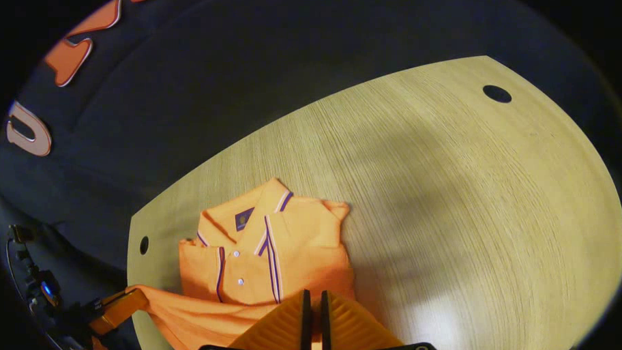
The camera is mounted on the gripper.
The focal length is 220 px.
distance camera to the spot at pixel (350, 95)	36.5 centimetres.
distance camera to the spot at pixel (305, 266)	22.9 centimetres.
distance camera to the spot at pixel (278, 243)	25.7 centimetres.
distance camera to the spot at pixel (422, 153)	25.1 centimetres.
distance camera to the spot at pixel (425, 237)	19.4 centimetres.
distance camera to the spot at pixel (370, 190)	25.5 centimetres.
